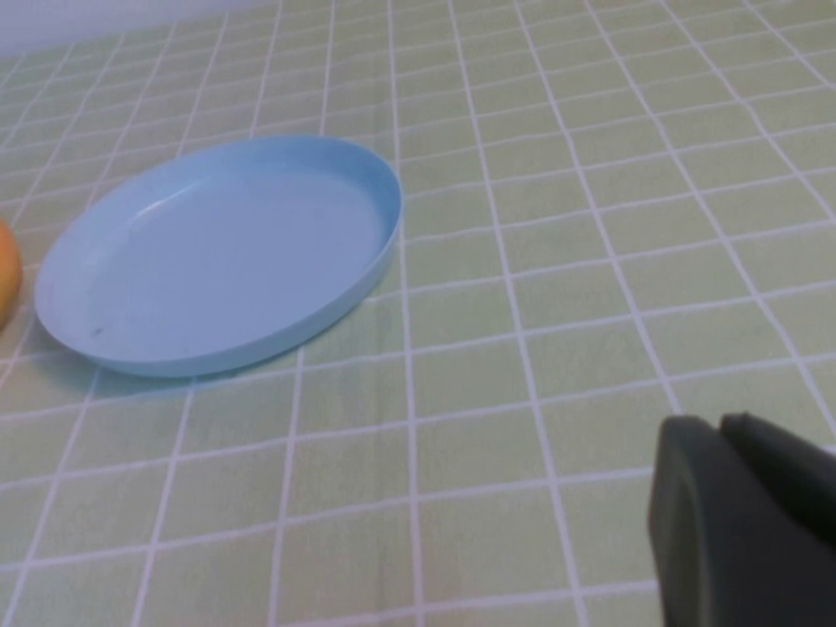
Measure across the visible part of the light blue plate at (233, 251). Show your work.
Physical size ≈ 17.9 cm
Edges: (41, 318), (401, 198)
Apparent size = √((401 - 41)² + (318 - 198)²) = 379 px
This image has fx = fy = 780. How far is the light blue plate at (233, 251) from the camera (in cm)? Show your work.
Distance from the camera = focal length × physical size / apparent size = 780 × 17.9 / 379 = 36.8 cm
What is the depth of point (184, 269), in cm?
39.7
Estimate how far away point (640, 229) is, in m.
0.374
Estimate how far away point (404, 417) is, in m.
0.306
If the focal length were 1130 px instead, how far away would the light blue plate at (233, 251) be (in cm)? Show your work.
Distance from the camera = focal length × physical size / apparent size = 1130 × 17.9 / 379 = 53.4 cm
